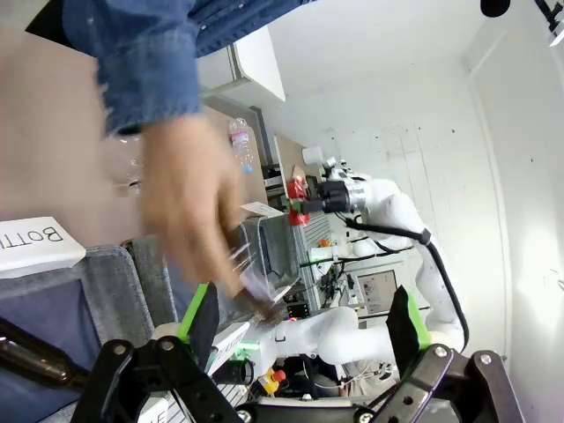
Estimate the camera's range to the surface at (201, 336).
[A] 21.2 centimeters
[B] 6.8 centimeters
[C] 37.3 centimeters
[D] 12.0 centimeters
D
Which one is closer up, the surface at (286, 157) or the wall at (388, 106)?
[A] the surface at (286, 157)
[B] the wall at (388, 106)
A
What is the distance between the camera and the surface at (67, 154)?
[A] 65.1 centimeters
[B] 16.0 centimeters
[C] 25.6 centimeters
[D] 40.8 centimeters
D
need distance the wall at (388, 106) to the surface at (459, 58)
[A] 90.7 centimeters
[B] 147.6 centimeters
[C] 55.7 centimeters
A
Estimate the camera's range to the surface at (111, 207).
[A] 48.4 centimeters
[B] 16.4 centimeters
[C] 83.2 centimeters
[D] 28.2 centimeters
A
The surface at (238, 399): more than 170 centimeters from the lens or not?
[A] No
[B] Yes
A
